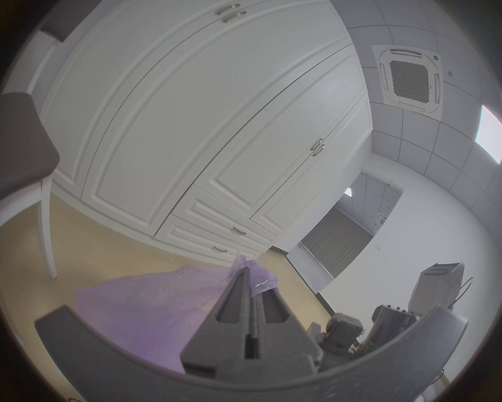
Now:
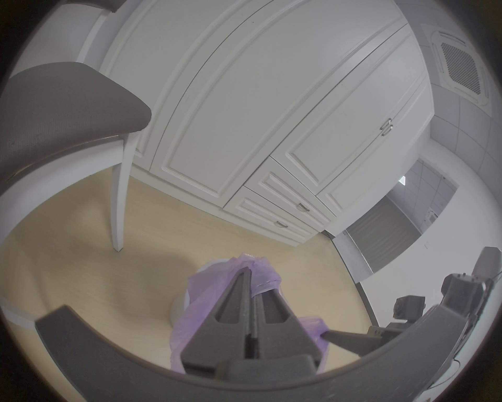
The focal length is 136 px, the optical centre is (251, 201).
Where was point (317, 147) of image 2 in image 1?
[242, 172]
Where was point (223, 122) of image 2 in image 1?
[144, 151]
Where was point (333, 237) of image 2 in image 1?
[287, 253]
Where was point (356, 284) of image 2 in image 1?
[316, 295]
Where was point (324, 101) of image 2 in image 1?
[246, 126]
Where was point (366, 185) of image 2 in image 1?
[303, 203]
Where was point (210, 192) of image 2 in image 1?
[139, 221]
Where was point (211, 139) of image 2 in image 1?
[133, 168]
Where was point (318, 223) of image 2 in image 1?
[259, 245]
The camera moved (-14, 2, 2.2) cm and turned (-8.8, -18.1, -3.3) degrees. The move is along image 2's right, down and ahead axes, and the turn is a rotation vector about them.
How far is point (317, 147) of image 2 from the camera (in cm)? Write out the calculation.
Match in image 1: (242, 172)
Lens distortion: too large to triangulate
Depth ≈ 55.7 cm
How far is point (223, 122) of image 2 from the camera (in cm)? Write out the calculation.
Match in image 1: (144, 151)
Lens distortion: too large to triangulate
Depth ≈ 44.5 cm
